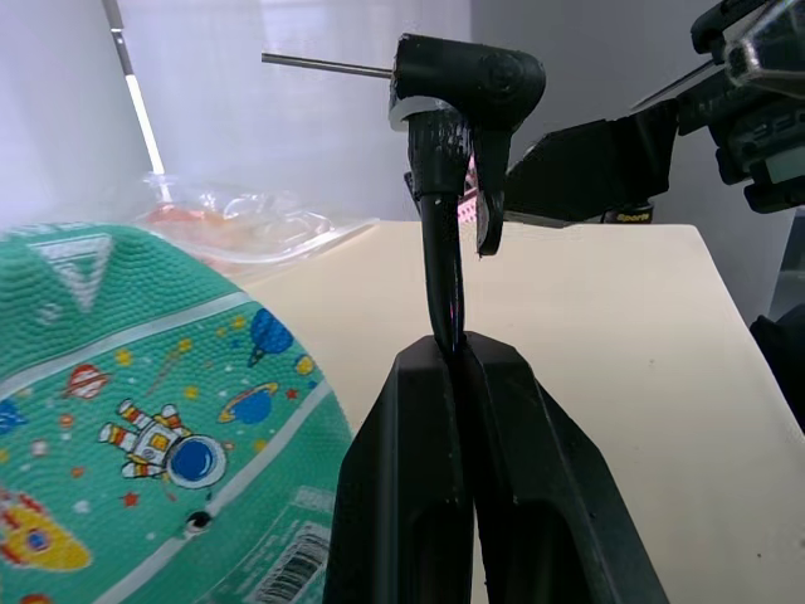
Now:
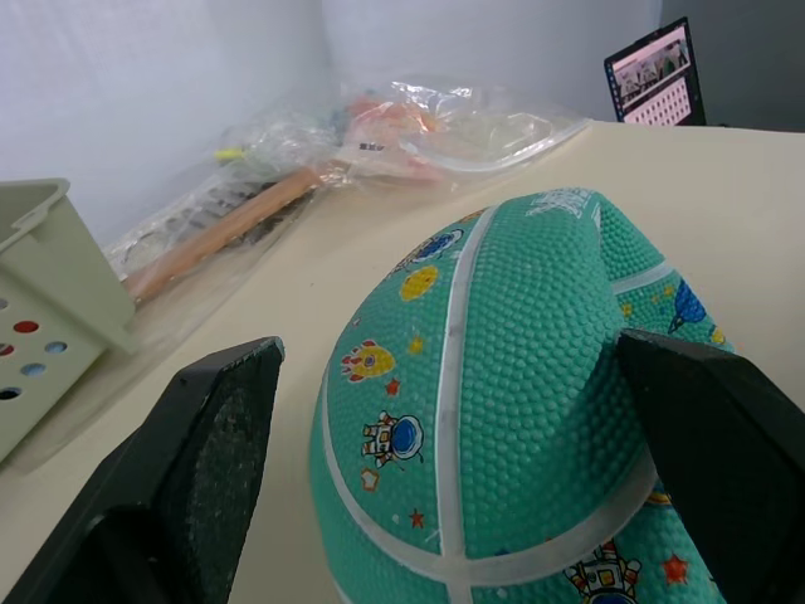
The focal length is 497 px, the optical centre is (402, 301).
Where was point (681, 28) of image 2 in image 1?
hidden
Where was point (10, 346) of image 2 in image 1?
out of view
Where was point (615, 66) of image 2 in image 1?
hidden
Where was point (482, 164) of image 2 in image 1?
[255, 255]
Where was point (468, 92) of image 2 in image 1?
[257, 196]
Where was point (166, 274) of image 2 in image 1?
out of view
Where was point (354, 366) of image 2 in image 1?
moved
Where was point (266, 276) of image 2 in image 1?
out of view
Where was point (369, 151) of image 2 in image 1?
hidden
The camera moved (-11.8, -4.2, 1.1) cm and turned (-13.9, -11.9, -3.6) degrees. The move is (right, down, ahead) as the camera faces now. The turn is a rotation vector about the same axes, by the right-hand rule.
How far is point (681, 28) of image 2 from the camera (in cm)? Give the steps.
Match in image 1: hidden, so can't triangulate
Depth ≈ 91.1 cm
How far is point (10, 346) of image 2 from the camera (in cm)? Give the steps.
Match in image 1: out of view, so can't triangulate
Depth ≈ 28.7 cm
